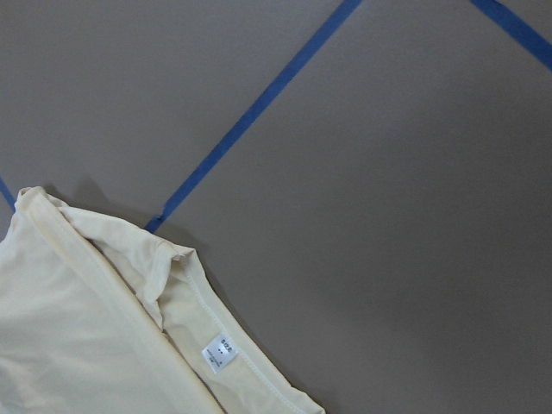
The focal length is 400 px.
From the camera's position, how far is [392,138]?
25.5 centimetres

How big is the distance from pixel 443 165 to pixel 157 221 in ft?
0.718

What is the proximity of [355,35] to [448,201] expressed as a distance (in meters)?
0.123

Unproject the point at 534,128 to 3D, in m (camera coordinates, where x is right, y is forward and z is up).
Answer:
(0.145, 0.225, 0.044)

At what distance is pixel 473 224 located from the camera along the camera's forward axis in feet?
0.780

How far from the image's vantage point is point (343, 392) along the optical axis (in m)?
0.270

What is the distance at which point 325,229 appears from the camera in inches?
10.74

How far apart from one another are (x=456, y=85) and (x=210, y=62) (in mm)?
176

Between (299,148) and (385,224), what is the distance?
0.256 ft

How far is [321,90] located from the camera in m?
0.273

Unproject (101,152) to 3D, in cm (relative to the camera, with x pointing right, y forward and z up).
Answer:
(-15.3, 34.8, 4.7)

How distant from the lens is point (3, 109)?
40.2 centimetres

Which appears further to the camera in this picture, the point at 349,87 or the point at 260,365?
the point at 260,365

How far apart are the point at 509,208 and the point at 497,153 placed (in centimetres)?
3.3

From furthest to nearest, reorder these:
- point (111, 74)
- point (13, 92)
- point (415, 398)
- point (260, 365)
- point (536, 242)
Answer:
point (13, 92)
point (111, 74)
point (260, 365)
point (415, 398)
point (536, 242)

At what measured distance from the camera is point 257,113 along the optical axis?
29.1 cm

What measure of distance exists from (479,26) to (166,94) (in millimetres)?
226

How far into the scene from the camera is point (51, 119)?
0.373m

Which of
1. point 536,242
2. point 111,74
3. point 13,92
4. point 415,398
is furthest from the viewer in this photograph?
point 13,92

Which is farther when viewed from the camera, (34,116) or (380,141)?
(34,116)

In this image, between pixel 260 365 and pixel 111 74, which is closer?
pixel 260 365

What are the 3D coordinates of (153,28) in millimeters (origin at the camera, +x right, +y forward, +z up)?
(-100, 324, 145)

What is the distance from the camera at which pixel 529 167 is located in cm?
22.6
